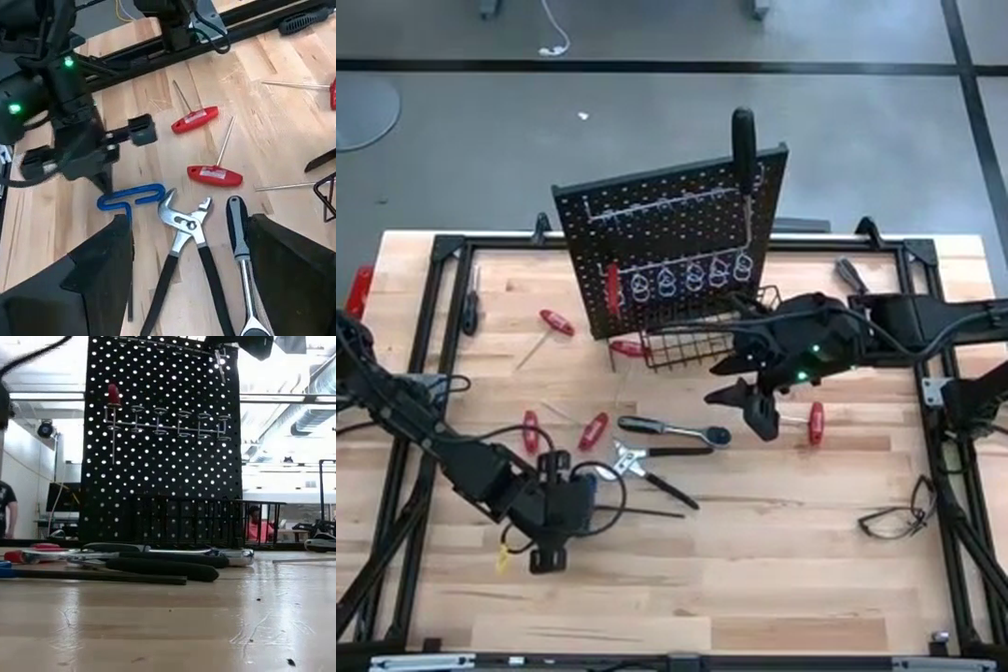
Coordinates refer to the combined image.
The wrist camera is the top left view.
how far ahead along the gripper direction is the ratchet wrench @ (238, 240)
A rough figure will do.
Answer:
9 inches.
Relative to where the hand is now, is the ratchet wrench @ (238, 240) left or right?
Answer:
Right.
